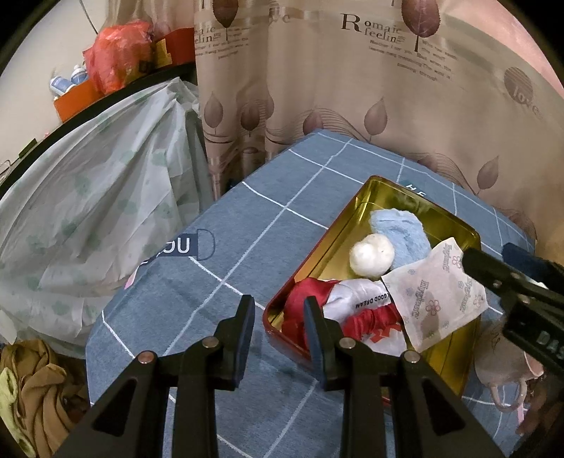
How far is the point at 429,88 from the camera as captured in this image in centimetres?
25.2

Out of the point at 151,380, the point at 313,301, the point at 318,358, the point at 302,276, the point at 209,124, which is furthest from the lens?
the point at 209,124

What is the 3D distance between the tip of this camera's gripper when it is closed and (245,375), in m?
0.09

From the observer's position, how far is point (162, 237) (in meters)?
0.58

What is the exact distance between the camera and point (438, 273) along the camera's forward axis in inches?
6.19

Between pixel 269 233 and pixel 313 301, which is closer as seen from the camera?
pixel 313 301

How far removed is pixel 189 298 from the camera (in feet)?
0.65

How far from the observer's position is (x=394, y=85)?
292 mm

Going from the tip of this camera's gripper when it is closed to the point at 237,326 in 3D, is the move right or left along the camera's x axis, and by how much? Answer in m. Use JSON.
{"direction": "left", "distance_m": 0.018}

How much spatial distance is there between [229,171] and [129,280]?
1.631ft

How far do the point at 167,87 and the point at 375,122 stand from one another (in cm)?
55.8

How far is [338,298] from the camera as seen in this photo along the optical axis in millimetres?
161

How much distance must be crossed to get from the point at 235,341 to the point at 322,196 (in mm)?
257

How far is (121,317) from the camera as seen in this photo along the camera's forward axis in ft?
0.58

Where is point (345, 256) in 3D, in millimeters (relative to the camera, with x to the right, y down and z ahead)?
(74, 15, 228)

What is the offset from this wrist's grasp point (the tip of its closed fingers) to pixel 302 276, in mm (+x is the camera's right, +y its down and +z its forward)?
(21, -7, 51)

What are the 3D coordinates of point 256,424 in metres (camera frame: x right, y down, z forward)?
(-0.018, 0.147, 0.129)

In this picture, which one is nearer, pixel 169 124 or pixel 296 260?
pixel 296 260

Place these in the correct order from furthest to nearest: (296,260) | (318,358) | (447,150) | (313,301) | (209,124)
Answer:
(209,124) > (447,150) > (296,260) > (313,301) > (318,358)

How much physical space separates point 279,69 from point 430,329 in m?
0.50

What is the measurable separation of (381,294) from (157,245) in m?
0.60

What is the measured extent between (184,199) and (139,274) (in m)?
0.51

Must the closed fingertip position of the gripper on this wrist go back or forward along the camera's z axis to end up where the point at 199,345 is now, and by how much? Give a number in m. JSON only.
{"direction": "back", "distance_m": 0.057}

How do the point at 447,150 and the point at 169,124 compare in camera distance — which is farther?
the point at 169,124

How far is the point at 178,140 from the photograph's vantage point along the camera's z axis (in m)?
0.51

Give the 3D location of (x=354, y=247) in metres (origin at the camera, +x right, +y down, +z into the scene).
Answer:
(0.077, 0.005, 0.210)

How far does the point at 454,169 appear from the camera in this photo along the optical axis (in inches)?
13.03
